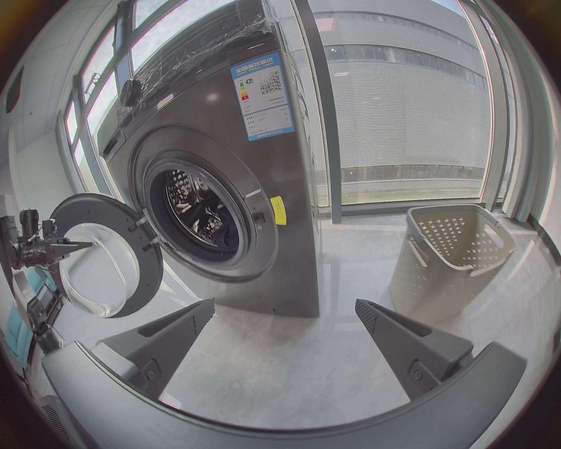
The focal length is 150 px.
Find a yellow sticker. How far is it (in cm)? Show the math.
Pixel: (277, 203)
Opposite edges: (275, 196), (282, 225)
Span in pixels = √((282 - 275)² + (225 - 196)²) = 30 px
Real span ≈ 5.5 cm
Depth = focal length · real span / span in pixels = 150 · 5.5 / 30 = 27.5 cm
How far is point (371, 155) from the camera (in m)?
0.806
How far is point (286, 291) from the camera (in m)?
0.419
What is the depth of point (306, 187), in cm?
23.2
